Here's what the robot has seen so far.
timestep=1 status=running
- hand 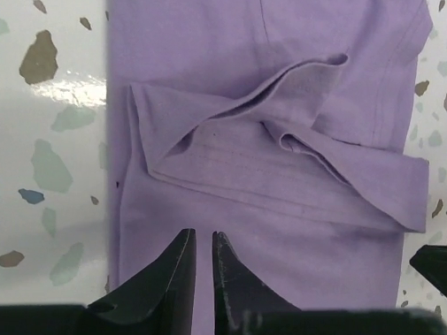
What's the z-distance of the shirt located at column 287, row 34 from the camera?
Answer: 0.21 m
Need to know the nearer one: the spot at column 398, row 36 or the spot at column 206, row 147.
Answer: the spot at column 206, row 147
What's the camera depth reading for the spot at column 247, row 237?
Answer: 0.21 m
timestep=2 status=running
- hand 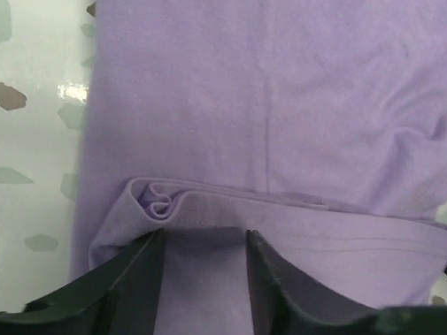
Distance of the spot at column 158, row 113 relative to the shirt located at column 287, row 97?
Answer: 0.06 m
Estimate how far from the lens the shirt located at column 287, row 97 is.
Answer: 0.17 m
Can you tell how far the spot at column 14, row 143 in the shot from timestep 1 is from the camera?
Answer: 0.16 m
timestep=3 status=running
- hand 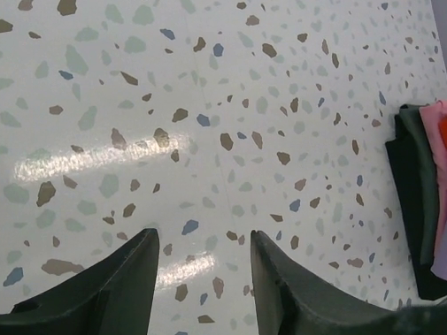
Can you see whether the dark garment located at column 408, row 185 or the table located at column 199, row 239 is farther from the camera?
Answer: the dark garment
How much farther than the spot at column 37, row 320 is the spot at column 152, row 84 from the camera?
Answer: 0.27 m
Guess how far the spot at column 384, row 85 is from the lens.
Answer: 0.52 m
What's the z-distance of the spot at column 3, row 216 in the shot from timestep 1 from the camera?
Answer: 0.16 m
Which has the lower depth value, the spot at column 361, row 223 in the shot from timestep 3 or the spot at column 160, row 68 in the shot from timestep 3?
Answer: the spot at column 160, row 68 in the shot from timestep 3
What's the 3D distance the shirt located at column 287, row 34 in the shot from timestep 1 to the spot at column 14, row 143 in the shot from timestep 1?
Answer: 0.16 m
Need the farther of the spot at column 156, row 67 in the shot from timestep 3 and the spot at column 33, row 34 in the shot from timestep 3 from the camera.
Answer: the spot at column 156, row 67 in the shot from timestep 3
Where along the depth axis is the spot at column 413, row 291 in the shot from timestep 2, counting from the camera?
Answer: 0.22 m
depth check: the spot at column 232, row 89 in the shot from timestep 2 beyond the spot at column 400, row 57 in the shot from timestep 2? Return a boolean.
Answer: false
